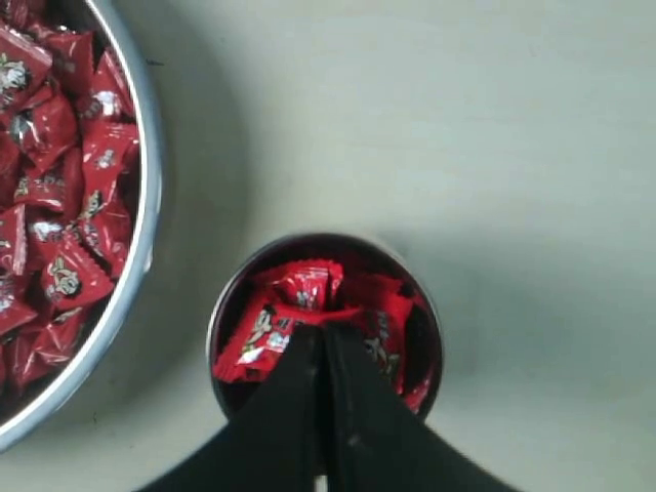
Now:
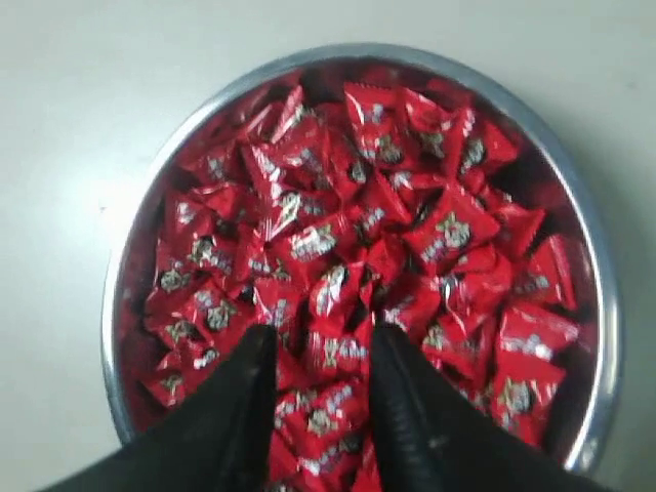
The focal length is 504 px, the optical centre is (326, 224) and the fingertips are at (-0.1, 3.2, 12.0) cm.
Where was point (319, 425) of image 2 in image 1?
out of view
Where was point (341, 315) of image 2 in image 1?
out of view
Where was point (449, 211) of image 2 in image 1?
[1, 52]
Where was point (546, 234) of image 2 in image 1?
[101, 51]
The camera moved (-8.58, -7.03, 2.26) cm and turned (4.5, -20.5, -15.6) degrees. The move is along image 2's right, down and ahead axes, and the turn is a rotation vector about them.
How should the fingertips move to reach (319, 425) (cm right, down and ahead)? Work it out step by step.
Match in image 1: out of view, so can't triangulate
Estimated depth: about 22.5 cm
Right of the camera = (x - centre x) * depth / focal length = (319 - 326) * 22.5 / 504 = -0.3 cm
Down from the camera = (y - centre y) * depth / focal length = (425 - 224) * 22.5 / 504 = 9.0 cm
From the fingertips = (right, down, depth) - fingertips = (-0.3, 9.0, 22.5) - (-0.1, 3.2, 12.0) = (-0.2, 5.8, 10.5) cm
Between the fingers? no
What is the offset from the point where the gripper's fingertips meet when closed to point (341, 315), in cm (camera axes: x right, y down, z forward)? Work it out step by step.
Match in image 1: out of view, so can't triangulate
Estimated depth: about 23.9 cm
Right of the camera = (x - centre x) * depth / focal length = (341 - 326) * 23.9 / 504 = 0.7 cm
Down from the camera = (y - centre y) * depth / focal length = (315 - 224) * 23.9 / 504 = 4.3 cm
From the fingertips = (right, down, depth) - fingertips = (0.7, 4.3, 23.9) - (-0.1, 3.2, 12.0) = (0.8, 1.1, 11.9) cm
Between the fingers? no
